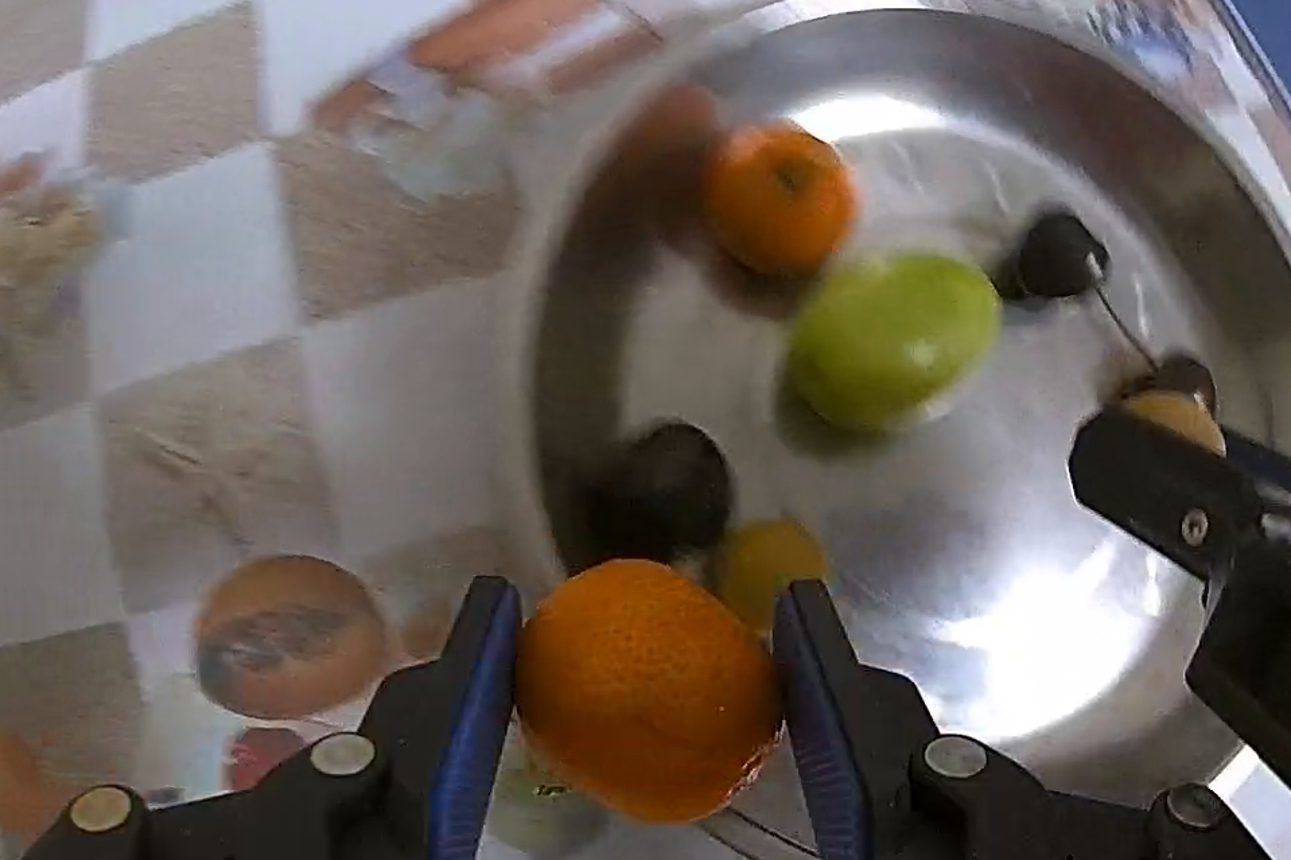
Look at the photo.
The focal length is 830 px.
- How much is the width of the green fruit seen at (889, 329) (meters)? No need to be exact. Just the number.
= 0.04
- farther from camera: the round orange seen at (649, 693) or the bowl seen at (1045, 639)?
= bowl
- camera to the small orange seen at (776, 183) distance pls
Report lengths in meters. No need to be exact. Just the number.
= 0.19
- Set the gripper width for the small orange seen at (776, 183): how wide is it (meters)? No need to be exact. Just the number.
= 0.04
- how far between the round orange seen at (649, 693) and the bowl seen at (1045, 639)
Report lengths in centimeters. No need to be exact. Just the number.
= 14
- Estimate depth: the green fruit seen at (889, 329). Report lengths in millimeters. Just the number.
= 174
